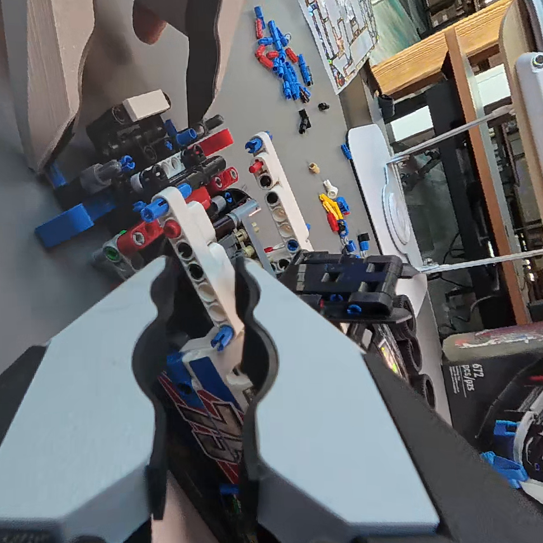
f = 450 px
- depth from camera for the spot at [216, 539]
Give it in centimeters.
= 18.3
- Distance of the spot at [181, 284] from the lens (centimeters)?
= 15.3
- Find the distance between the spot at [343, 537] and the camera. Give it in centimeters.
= 6.2
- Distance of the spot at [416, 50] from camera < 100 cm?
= No
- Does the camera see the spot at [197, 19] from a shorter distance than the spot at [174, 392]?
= No
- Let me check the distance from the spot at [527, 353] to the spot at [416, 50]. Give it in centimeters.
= 233.8
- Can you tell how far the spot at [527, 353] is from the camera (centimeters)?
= 58.1
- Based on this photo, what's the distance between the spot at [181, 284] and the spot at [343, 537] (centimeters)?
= 10.5
